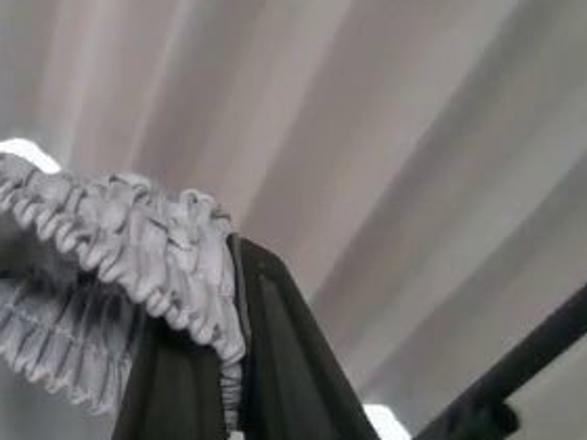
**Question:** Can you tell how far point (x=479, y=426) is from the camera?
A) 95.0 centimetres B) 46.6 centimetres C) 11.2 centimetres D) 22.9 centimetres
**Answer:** B

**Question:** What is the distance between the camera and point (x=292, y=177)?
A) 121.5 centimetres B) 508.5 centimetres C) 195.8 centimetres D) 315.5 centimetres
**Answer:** A

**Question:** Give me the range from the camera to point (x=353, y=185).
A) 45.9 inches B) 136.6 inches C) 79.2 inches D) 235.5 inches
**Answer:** A

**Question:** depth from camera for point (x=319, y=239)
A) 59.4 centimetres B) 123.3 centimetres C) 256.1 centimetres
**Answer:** B

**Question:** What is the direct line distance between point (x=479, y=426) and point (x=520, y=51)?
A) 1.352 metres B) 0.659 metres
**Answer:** B

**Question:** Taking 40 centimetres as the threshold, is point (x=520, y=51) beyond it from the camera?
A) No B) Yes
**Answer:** B

